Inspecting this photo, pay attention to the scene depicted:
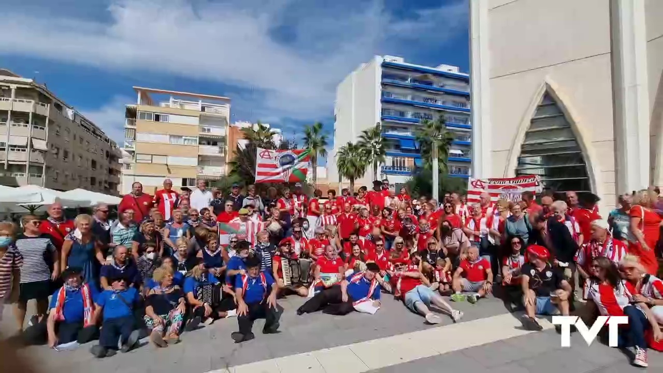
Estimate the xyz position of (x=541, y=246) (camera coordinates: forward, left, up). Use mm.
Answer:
(6000, -3433, -989)

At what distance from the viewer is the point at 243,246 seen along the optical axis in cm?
603

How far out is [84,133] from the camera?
190 feet

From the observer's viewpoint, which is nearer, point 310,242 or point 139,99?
point 310,242

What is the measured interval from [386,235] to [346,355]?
14.2 feet

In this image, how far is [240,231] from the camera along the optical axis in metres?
7.72

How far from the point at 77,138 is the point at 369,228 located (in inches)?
2400

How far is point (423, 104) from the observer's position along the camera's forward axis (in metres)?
71.2

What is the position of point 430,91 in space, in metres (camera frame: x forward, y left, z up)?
(73.44, -19.89, 18.96)

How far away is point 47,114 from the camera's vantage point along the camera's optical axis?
142 ft

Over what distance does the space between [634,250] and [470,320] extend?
2.89 metres

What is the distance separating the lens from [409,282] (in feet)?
22.8

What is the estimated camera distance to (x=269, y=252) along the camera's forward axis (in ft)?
22.6

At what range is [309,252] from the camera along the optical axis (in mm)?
7723

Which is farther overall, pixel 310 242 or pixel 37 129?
pixel 37 129

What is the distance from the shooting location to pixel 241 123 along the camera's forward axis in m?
64.5

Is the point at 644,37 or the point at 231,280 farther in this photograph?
the point at 644,37

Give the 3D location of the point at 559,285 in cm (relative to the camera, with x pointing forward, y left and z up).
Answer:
(572, -356, -155)

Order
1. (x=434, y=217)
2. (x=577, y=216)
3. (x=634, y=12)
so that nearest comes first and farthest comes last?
(x=577, y=216), (x=434, y=217), (x=634, y=12)

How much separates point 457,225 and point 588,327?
3.06m

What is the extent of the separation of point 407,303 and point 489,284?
1.77 metres

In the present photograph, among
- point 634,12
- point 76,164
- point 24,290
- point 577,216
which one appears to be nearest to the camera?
point 24,290

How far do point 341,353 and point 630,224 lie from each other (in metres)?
5.21
